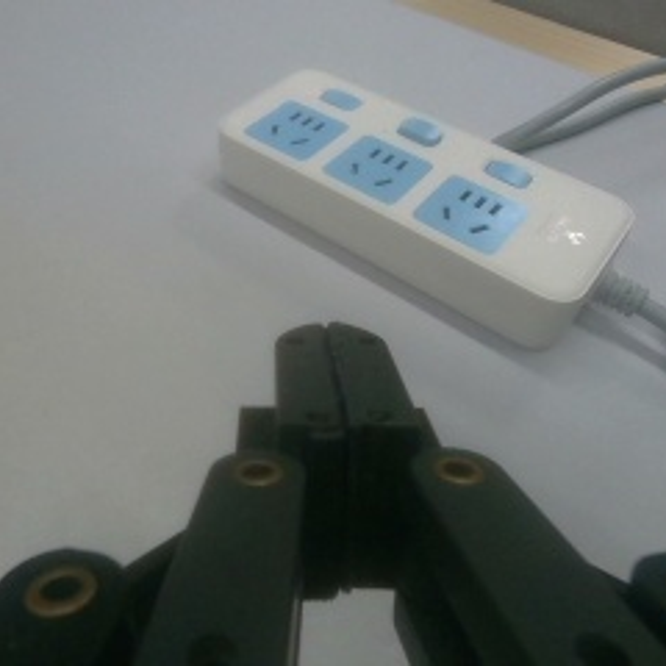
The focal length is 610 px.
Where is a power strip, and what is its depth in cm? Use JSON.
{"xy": [481, 226], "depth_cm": 22.5}
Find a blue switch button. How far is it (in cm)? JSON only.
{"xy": [506, 173], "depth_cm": 24.5}
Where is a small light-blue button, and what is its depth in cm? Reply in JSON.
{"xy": [420, 131], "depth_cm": 25.8}
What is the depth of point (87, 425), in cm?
20.6
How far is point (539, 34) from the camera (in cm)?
42.6
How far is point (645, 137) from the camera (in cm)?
31.4
